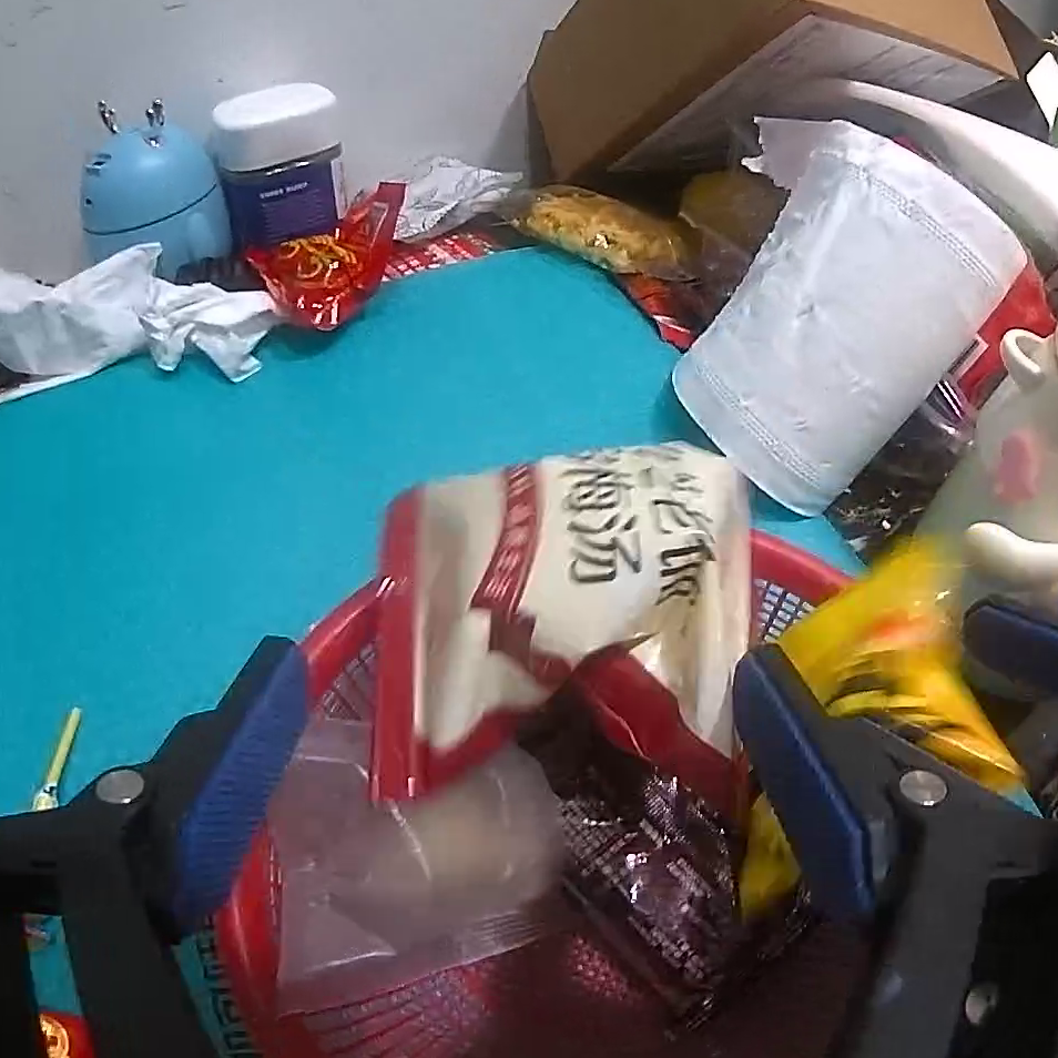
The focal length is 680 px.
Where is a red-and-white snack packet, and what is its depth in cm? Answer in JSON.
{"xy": [573, 594], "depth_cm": 12.1}
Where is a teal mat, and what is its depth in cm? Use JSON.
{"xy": [129, 472], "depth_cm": 26.4}
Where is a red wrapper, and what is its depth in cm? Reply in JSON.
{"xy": [325, 262], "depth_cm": 31.8}
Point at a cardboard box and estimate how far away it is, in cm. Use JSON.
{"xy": [773, 8], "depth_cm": 22.4}
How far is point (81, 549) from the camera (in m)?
0.237
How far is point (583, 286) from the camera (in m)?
0.346
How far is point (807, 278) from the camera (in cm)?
21.4
